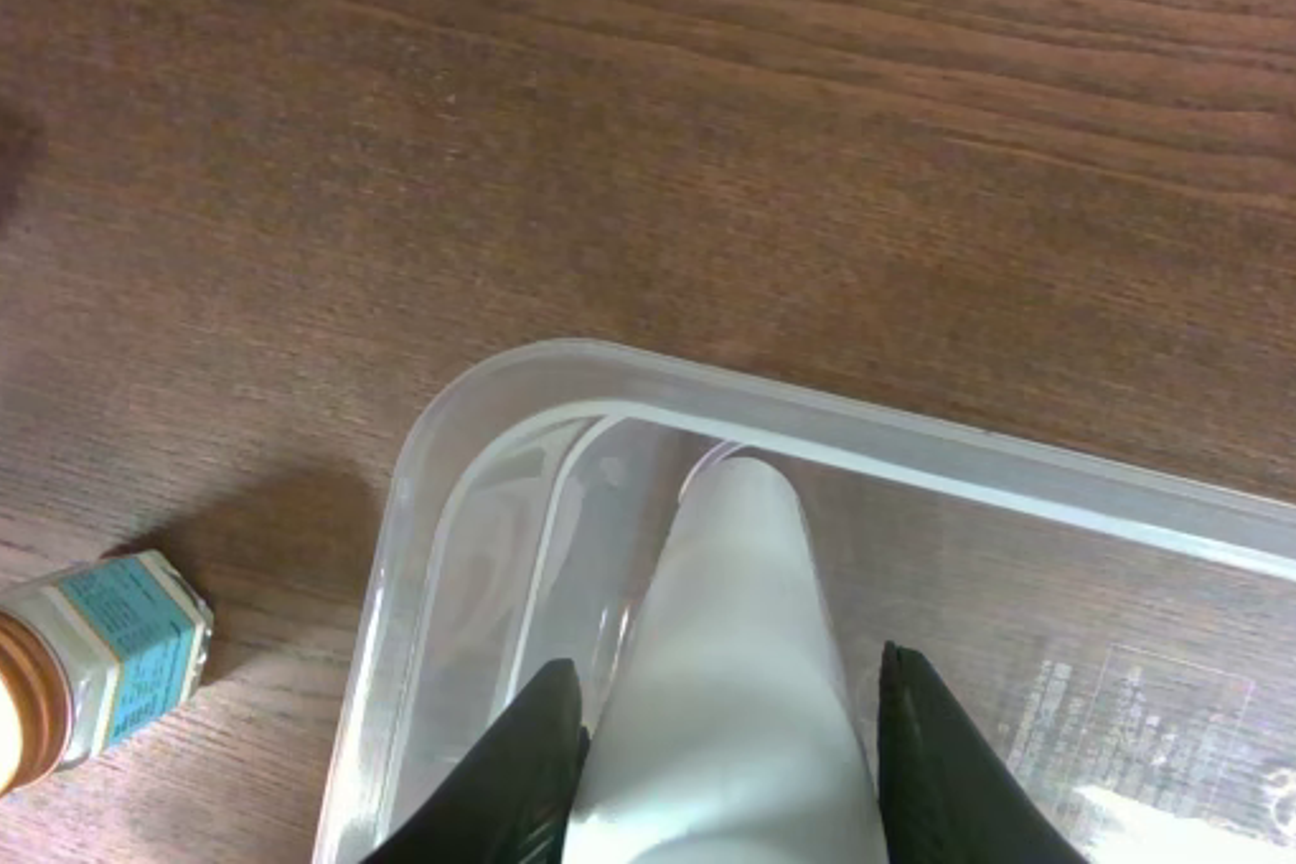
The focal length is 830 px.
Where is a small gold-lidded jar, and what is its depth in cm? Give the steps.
Position in the image: (52, 664)
Edge pixels: (6, 591), (74, 763)
Span in pixels = √((74 − 6)² + (763 − 591)²) = 185 px
Actual span ≈ 3.9 cm
Depth = focal length × actual span ÷ span in pixels = 830 × 3.9 ÷ 185 = 17.5 cm
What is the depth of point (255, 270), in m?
0.20
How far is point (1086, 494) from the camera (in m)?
0.17
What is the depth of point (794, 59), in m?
0.17
